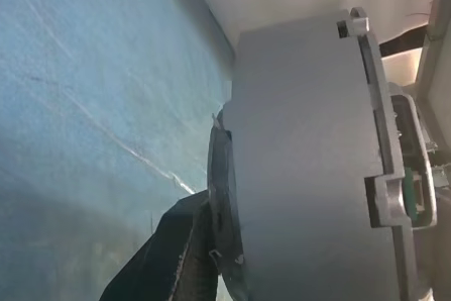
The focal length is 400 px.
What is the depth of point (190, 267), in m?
0.077
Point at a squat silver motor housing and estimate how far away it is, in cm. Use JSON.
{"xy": [312, 224], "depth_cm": 7.7}
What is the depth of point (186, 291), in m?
0.073
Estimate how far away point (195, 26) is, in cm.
53.6
